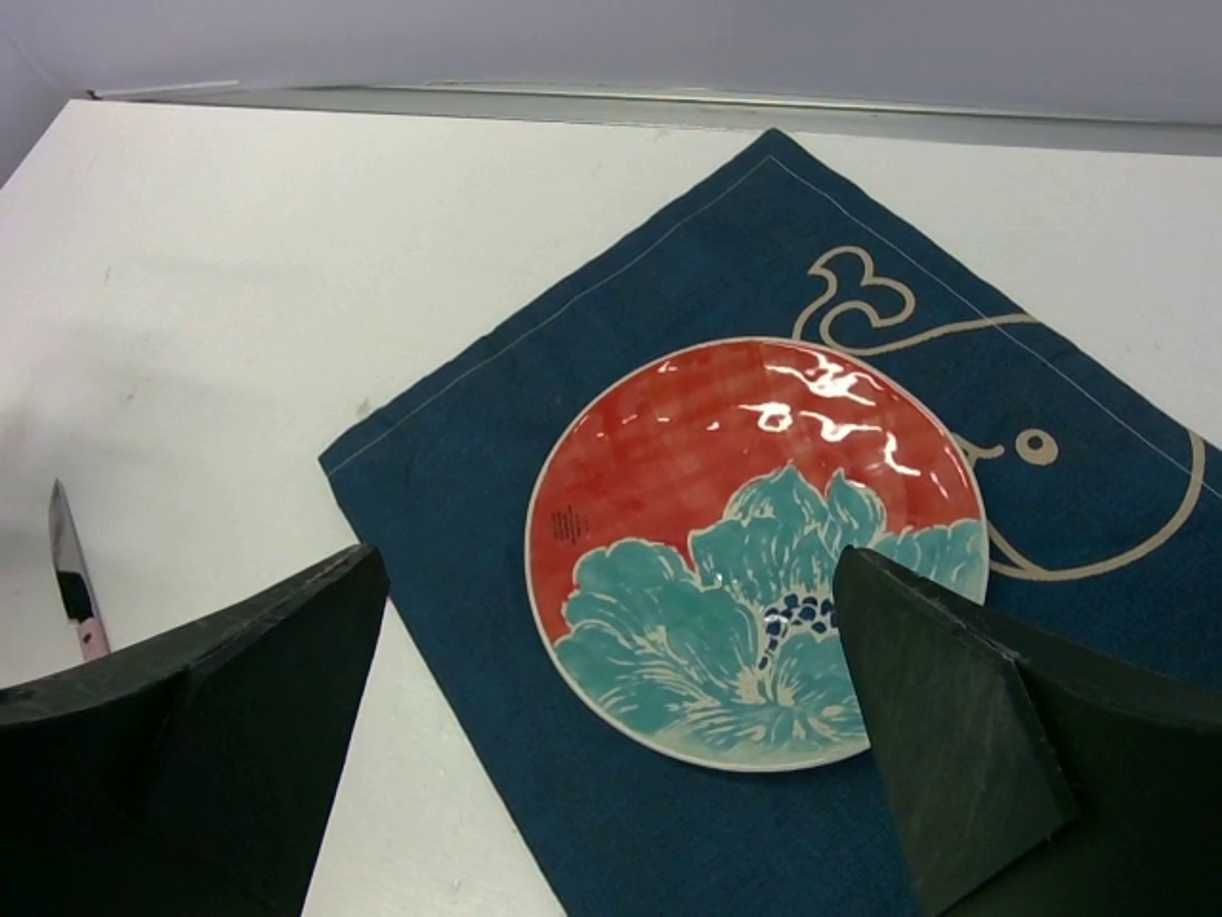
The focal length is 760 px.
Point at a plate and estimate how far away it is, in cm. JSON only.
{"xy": [701, 497], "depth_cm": 38.6}
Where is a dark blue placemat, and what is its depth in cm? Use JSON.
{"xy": [1100, 488], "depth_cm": 35.2}
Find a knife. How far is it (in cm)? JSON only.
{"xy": [65, 543], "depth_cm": 47.8}
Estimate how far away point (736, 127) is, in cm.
51.6
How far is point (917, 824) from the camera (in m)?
0.108
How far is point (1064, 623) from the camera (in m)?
0.330
